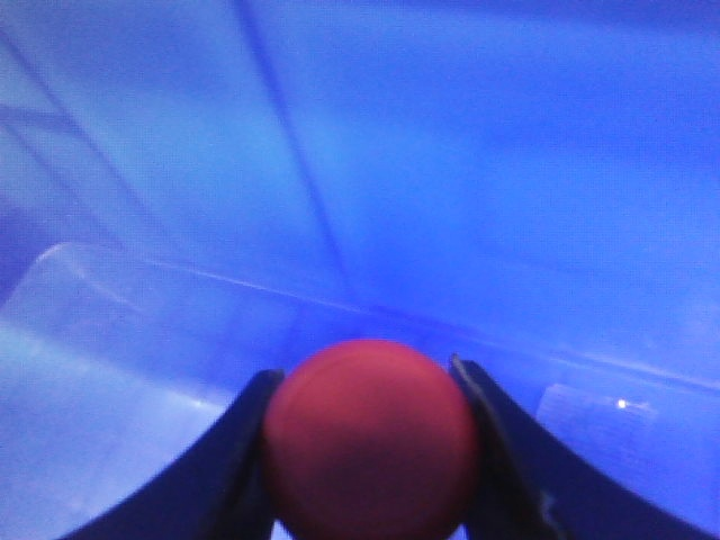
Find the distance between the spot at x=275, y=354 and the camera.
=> 17.9 centimetres.
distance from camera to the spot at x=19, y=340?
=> 19.7 centimetres.
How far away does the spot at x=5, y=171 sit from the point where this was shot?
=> 18.0 centimetres.
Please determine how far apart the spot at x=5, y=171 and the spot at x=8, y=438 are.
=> 8.6 centimetres.
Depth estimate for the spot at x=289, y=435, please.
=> 9.5 centimetres.
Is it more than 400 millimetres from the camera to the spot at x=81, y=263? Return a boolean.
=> False
